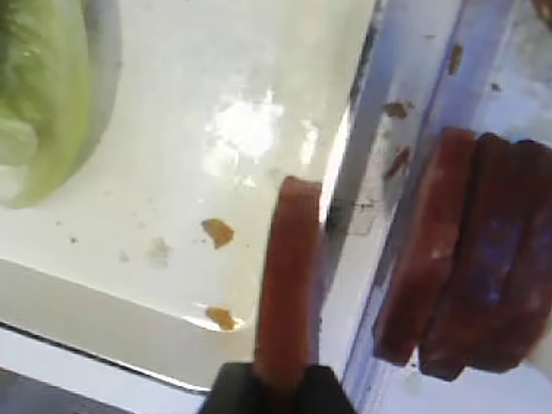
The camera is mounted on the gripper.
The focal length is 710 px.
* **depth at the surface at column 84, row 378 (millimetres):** 271
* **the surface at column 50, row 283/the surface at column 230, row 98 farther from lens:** surface at column 50, row 283
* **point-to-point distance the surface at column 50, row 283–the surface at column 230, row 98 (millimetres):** 96
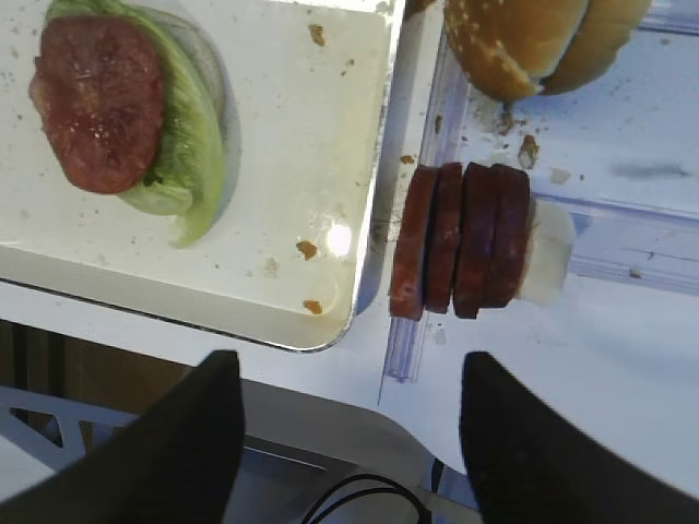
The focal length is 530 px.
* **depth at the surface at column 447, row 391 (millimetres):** 282
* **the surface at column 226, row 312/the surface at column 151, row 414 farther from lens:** surface at column 226, row 312
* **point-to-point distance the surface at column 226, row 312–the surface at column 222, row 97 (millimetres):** 111
